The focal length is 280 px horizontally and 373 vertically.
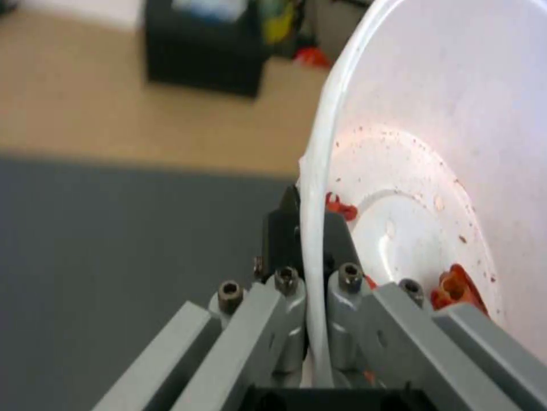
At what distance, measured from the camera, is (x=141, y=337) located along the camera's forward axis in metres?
0.31

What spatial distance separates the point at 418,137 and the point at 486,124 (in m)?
0.05

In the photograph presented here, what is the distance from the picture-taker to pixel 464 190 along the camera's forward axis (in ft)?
0.71

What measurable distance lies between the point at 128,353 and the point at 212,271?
0.387 feet

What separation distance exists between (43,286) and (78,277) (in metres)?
0.03

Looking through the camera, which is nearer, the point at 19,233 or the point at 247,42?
the point at 19,233

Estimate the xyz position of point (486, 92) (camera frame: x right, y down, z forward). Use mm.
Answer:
(149, -60, 195)

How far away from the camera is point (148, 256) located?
35.7 centimetres

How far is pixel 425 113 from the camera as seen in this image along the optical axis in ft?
0.67

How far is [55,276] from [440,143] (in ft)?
1.33

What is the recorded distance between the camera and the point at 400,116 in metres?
0.20

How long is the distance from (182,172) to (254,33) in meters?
0.23

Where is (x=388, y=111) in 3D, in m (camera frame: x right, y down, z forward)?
(0.080, -0.050, 0.197)

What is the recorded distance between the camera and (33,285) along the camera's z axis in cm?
30.7

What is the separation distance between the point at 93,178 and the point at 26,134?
0.373 feet

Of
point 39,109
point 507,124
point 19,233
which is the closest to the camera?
point 507,124

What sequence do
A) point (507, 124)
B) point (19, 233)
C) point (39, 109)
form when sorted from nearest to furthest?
point (507, 124)
point (19, 233)
point (39, 109)

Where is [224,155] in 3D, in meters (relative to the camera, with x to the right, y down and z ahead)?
(-0.083, -0.063, 0.471)

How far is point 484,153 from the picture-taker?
0.675 ft

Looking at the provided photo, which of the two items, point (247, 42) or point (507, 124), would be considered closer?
point (507, 124)

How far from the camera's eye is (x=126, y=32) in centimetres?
54.9

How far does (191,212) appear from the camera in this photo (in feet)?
1.32

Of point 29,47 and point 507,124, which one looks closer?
point 507,124
